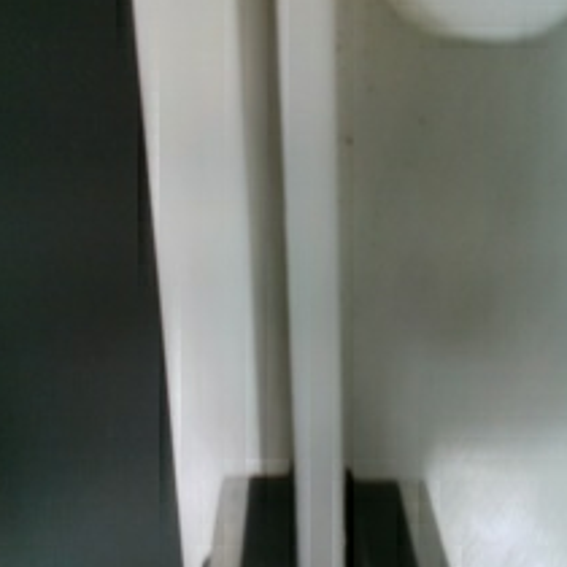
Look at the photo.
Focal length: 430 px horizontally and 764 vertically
I need to know if the spot at pixel 460,336 is closer than 0.19 meters to the camera.

Yep

How far from the camera would you say point 425,449 is?

Roughly 0.083 meters

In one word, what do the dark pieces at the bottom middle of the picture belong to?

Gripper

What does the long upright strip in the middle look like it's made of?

Perhaps smooth plastic or painted material

Please tell me the depth of the spot at pixel 55,282 as seen from the camera.

Roughly 0.134 meters

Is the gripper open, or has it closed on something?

It looks closed around a thin pale strip.

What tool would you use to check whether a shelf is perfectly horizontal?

A spirit level

From where this photo was taken, how far away is point 454,541?

Roughly 0.084 meters

